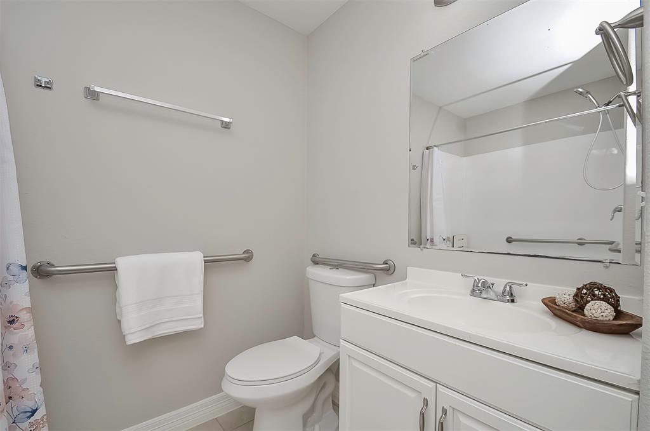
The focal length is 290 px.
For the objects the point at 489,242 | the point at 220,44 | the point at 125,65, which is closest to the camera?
the point at 489,242

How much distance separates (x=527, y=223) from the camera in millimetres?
1051

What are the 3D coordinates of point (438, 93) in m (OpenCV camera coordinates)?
(0.51, -0.56, 1.32)

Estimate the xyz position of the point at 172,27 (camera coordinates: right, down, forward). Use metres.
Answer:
(-0.78, -0.96, 1.49)

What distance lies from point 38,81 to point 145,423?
159cm

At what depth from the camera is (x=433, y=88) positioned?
4.37ft

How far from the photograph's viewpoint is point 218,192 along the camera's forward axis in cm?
164

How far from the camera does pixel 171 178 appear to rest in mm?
1493

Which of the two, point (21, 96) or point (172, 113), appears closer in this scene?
point (21, 96)

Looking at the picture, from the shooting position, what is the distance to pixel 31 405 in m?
1.01

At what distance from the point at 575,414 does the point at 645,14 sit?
73cm

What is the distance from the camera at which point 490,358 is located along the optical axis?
0.70 metres

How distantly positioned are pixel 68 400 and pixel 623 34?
239 cm

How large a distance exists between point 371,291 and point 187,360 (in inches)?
42.5

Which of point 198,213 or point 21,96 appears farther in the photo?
point 198,213

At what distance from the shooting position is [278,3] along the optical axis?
68.3 inches

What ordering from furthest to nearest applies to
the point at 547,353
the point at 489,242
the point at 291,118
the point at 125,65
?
the point at 291,118 → the point at 125,65 → the point at 489,242 → the point at 547,353

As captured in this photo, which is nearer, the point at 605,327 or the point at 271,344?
the point at 605,327

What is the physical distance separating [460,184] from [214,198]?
49.6 inches

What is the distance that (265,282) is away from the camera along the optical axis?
1.83 meters

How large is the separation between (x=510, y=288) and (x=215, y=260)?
134 centimetres

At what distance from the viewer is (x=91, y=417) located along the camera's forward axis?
128cm

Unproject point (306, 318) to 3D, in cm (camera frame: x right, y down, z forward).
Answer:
(-13, 71, 200)
